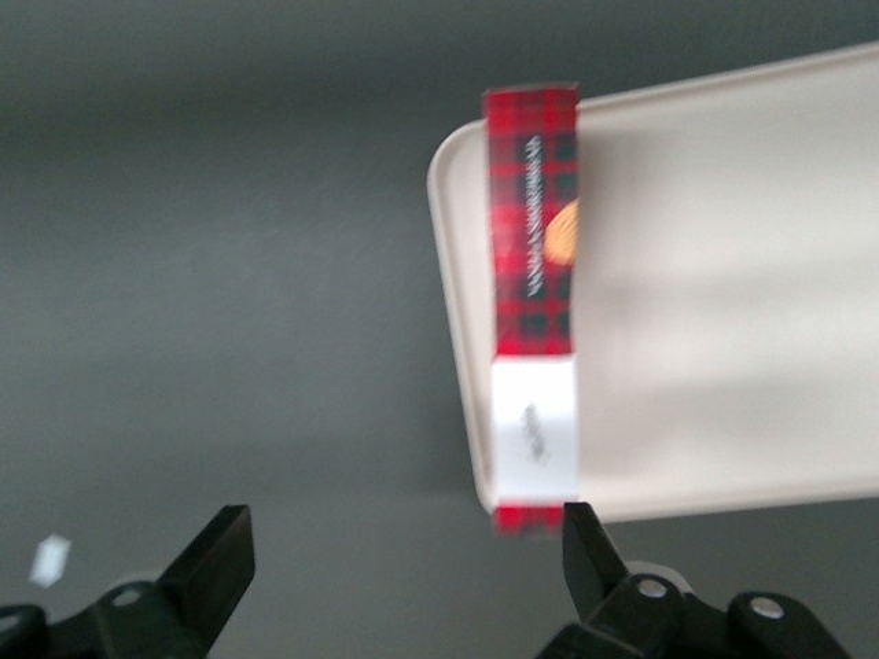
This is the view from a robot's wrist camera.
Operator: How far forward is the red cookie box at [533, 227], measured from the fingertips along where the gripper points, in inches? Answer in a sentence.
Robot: In the gripper's forward direction, the gap from the tips to the red cookie box at [533, 227] measures 4.1in.
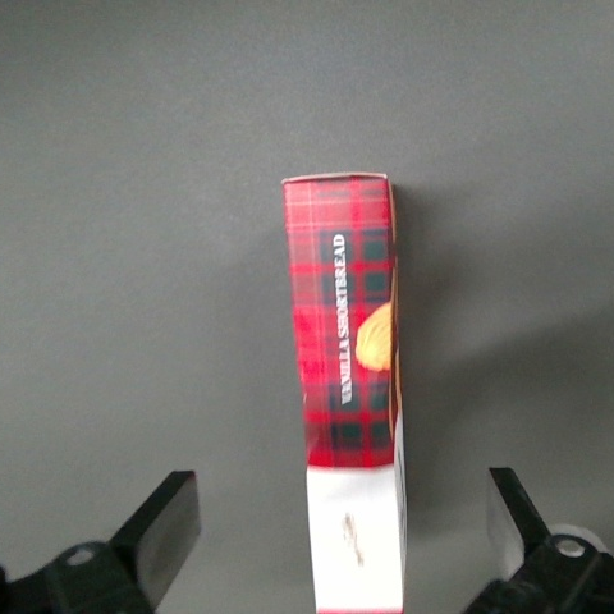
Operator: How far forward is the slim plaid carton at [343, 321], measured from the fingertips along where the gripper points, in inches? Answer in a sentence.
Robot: In the gripper's forward direction, the gap from the tips to the slim plaid carton at [343, 321] measures 1.8in.
